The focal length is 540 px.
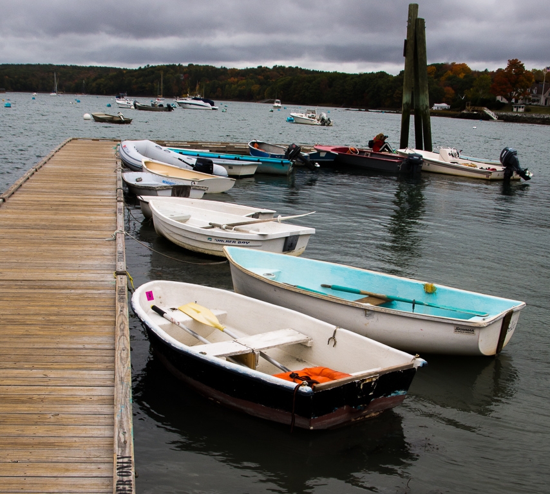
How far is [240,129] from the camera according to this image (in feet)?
194

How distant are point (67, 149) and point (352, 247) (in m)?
14.8

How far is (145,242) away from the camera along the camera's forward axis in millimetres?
12328

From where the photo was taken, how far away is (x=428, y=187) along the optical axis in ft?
78.0

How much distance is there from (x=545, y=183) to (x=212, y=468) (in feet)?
88.9

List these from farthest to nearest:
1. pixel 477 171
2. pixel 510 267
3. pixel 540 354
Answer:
pixel 477 171
pixel 510 267
pixel 540 354

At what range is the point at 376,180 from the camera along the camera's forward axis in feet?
82.9

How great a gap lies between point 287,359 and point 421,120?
26.3m

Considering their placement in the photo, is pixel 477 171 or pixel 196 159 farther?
pixel 477 171

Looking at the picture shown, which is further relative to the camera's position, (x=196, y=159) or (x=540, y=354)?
(x=196, y=159)

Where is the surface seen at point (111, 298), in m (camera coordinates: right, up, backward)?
(-2.05, -0.64, -6.70)

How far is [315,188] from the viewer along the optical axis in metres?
22.3

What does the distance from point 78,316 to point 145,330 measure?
1602mm

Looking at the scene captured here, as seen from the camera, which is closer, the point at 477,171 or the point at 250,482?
the point at 250,482

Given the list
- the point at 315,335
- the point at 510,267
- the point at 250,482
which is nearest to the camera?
the point at 250,482

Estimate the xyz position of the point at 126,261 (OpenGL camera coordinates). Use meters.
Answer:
(-3.00, -0.29, -10.84)

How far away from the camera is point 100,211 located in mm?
11273

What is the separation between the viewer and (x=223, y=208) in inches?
486

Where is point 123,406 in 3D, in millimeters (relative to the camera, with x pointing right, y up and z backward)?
(-1221, -1283, -4320)

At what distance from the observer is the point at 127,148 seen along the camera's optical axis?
19578 millimetres

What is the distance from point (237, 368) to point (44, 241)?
513 centimetres

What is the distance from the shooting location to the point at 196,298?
7.14 meters

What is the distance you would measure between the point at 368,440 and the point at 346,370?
77 centimetres
